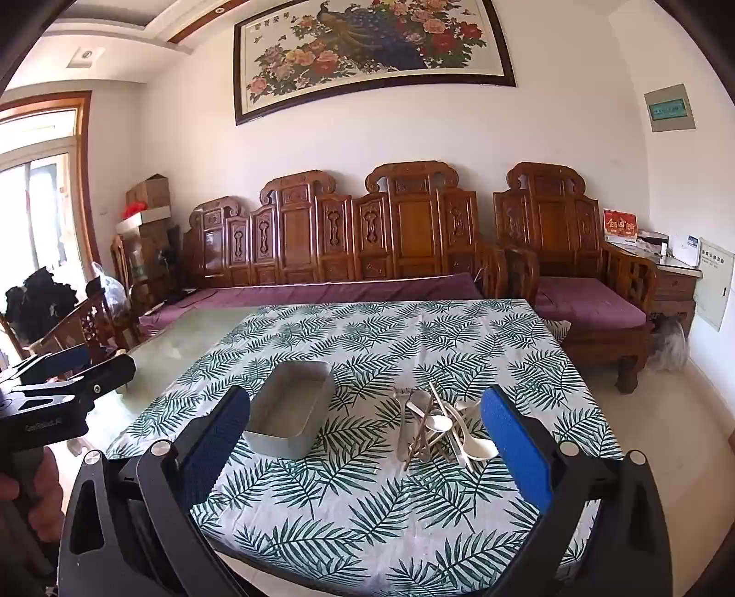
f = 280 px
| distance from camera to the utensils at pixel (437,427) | 16.2 inches |
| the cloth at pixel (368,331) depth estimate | 30.5 inches |
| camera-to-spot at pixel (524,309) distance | 30.8 inches |
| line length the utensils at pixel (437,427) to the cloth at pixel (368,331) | 15.8 inches |
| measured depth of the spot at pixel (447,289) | 51.0 inches |
